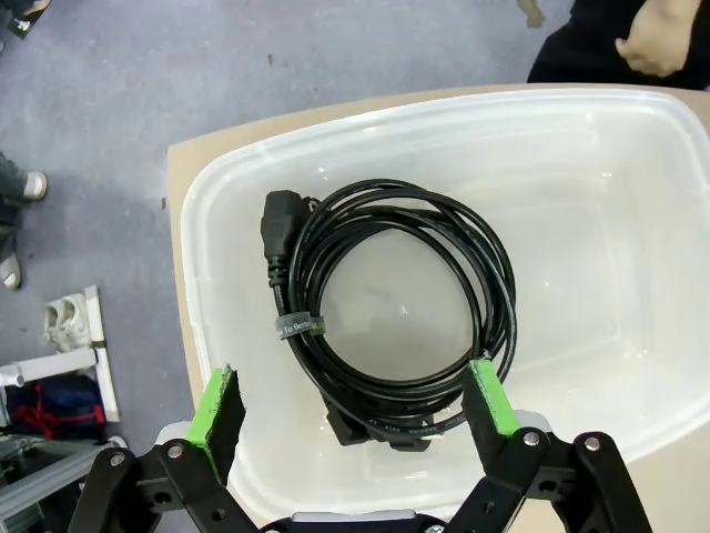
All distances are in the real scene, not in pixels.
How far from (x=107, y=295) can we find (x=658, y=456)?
5.178 feet

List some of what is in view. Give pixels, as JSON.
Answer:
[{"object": "clear plastic bin", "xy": [445, 106]}]

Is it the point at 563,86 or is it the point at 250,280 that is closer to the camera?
the point at 250,280

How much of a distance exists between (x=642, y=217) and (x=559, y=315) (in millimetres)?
105

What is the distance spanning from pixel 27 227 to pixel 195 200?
1.798 m

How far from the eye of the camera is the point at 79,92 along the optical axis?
1364 millimetres

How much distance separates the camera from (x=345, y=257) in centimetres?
29.5

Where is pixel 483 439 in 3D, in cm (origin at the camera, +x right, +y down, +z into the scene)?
(4.0, 5.1, 11.3)

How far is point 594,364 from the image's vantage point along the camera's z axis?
28.1 cm

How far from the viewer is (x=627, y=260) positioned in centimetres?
27.2

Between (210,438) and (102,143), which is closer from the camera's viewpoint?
(210,438)

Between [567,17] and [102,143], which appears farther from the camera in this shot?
[102,143]

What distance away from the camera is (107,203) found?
131.1 cm

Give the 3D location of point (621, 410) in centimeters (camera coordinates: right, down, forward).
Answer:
(23.3, 11.9, 28.0)

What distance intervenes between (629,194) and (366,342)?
240mm

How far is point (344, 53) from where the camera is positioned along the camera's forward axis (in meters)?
1.229

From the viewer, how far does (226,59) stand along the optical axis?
1282 millimetres

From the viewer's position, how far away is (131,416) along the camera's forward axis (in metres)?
1.264
